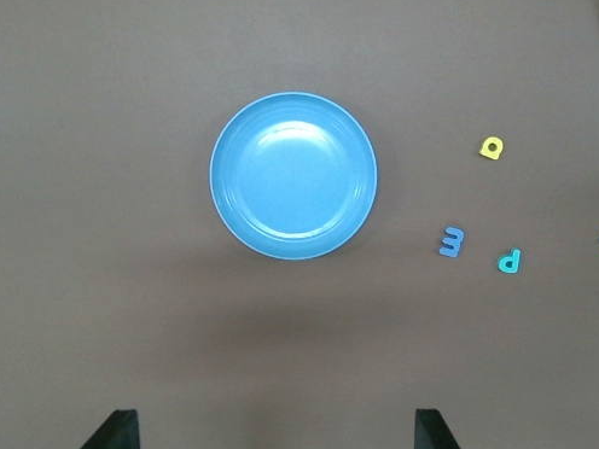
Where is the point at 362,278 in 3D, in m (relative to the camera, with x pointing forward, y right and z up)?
(0.605, 0.082, -0.070)

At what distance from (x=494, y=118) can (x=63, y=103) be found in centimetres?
52.0

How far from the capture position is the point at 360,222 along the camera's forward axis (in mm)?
563

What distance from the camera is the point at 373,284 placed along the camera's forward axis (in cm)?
60.7

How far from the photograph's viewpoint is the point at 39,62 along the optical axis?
0.558 meters

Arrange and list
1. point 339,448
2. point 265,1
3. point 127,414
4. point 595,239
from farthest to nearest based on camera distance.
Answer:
1. point 339,448
2. point 595,239
3. point 265,1
4. point 127,414

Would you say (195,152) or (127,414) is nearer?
(127,414)

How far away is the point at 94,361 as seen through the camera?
625 mm

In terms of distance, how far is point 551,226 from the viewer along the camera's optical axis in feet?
1.952

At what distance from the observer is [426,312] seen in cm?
61.4

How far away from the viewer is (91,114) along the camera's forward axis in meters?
0.568

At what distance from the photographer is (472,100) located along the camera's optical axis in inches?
22.32

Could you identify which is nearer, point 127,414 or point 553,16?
point 127,414

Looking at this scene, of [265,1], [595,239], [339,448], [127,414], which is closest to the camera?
[127,414]

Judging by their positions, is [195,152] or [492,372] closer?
[195,152]

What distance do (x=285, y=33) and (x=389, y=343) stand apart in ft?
1.353

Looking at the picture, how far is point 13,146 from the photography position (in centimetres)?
57.5

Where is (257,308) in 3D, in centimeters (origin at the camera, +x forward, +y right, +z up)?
(61.2, -5.4, -11.0)

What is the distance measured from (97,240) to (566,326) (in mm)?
631

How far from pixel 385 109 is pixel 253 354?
35.9cm

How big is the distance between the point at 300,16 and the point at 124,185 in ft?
0.957

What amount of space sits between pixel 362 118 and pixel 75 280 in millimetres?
419

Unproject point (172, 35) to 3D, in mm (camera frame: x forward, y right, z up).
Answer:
(553, -148, 219)
